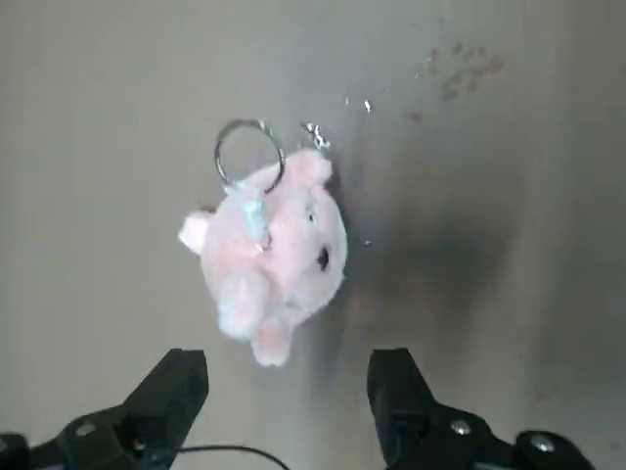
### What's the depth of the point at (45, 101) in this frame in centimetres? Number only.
24.3

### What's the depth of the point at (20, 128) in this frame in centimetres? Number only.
24.8

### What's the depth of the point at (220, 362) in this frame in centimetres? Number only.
25.6

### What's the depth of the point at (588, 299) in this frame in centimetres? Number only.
21.9

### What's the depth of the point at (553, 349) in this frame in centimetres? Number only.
22.6

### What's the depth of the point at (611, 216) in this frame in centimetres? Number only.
21.0

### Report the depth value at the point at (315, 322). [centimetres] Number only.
24.3

